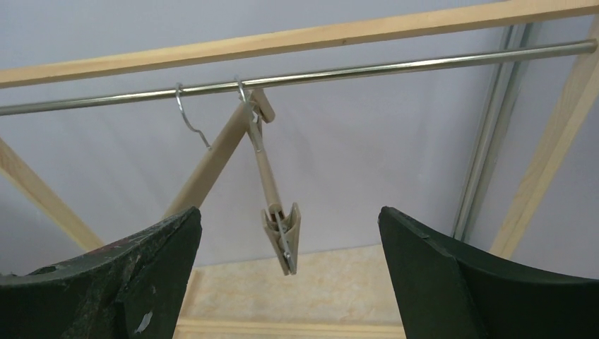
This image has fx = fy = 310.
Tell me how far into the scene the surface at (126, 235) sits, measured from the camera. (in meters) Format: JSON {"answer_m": 0.735}
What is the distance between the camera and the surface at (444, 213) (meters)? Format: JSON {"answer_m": 0.712}
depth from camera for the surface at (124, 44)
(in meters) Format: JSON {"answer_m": 0.456}
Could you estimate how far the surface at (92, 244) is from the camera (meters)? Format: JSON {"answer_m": 0.462}
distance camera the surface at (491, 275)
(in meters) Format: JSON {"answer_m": 0.066}
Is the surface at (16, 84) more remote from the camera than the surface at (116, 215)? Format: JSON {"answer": false}
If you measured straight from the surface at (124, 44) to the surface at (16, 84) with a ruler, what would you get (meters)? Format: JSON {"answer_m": 0.201}
